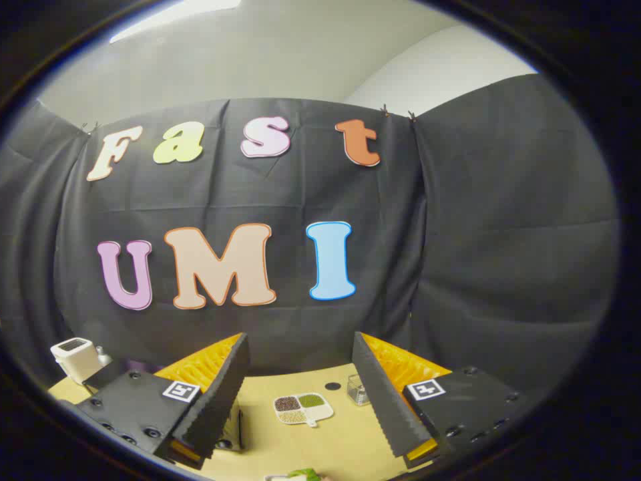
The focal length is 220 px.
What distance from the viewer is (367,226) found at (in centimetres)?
84.4

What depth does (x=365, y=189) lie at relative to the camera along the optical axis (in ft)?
2.844

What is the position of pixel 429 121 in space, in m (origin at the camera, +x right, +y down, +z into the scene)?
(0.549, -0.678, 0.837)

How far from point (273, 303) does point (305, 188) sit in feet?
1.618

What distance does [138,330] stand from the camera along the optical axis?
0.556 m

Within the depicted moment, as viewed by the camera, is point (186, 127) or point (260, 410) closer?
point (260, 410)

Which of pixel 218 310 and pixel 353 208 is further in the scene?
pixel 353 208

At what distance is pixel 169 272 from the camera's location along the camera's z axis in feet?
2.058

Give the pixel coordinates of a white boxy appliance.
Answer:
[76,357]

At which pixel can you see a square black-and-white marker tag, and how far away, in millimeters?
[181, 391], 53 millimeters

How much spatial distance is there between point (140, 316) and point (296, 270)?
65.6 cm

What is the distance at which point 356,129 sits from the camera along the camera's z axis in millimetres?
904

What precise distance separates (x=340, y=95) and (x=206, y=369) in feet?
8.356

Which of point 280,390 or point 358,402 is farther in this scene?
point 280,390

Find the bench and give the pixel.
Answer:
(342, 444)

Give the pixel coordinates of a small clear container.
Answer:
[356, 389]

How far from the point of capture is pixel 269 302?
706 millimetres

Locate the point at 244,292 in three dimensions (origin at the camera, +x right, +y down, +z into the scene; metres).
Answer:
(-0.257, 0.199, 0.688)

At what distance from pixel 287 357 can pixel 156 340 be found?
20.55 inches

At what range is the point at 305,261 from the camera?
2.493ft

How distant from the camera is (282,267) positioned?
2.413 ft

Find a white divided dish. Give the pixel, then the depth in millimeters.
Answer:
(303, 409), 448 millimeters
